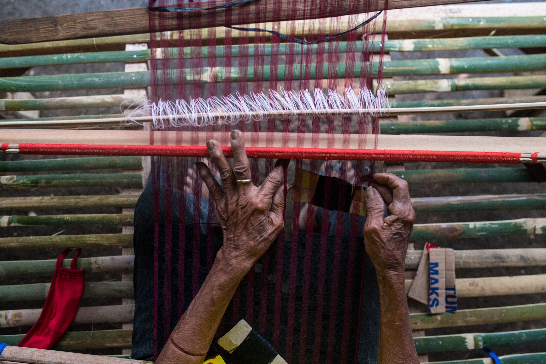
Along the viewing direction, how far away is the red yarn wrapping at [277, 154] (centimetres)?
About 46.3cm
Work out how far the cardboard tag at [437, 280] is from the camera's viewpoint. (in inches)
About 25.1in
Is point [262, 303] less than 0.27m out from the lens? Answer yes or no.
No
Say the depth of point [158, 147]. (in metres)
About 0.470m
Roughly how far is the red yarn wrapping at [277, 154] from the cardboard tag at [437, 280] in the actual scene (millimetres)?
About 379mm
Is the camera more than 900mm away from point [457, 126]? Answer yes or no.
No
